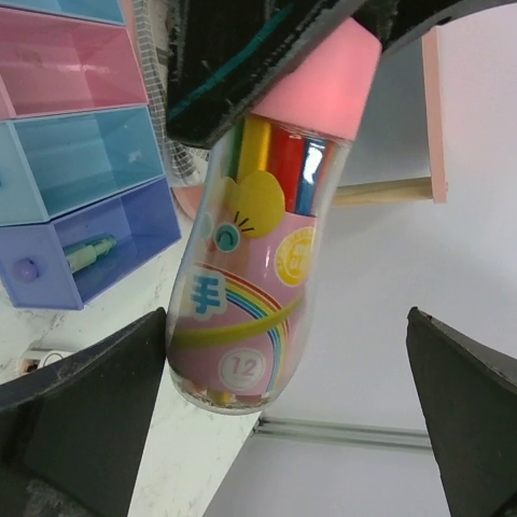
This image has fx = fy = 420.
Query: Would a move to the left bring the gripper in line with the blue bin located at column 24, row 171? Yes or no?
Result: yes
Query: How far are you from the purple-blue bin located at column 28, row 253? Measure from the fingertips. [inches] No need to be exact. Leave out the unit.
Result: 11
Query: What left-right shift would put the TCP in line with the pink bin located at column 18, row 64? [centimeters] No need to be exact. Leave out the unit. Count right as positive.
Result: -24
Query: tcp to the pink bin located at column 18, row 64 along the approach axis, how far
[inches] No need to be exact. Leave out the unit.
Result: 12
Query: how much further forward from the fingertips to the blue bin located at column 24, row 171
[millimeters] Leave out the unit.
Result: 164
